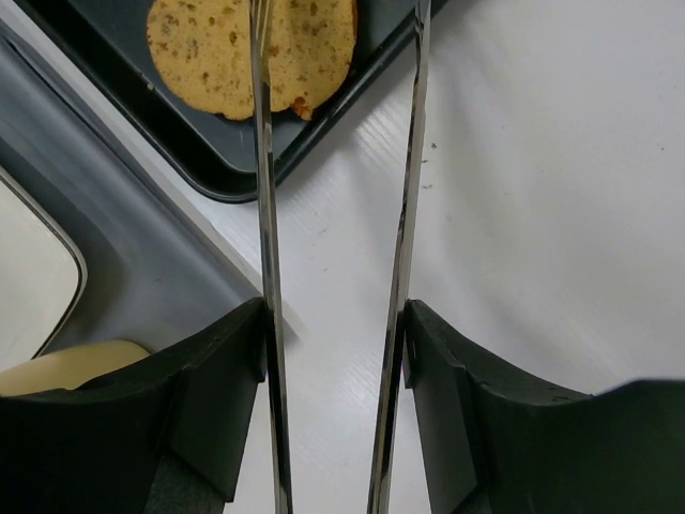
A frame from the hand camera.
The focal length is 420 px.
How far is the bread at (210, 60) located from pixel (485, 315)?
=> about 8 in
what is distance of the bread at (210, 60) to the camera
=> about 8 in
how far away is pixel (14, 358) from the camera in this shot
=> about 11 in
Depth estimate for pixel (371, 26), please.
=> about 9 in
Please determine how far apart pixel (14, 358) and pixel (527, 320) are.
=> about 13 in
